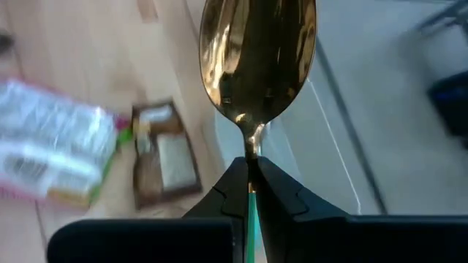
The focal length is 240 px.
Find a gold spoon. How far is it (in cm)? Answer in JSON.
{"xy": [257, 32], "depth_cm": 9.0}
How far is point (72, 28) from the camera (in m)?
0.288
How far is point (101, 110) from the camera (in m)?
0.243
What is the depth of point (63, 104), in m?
0.225
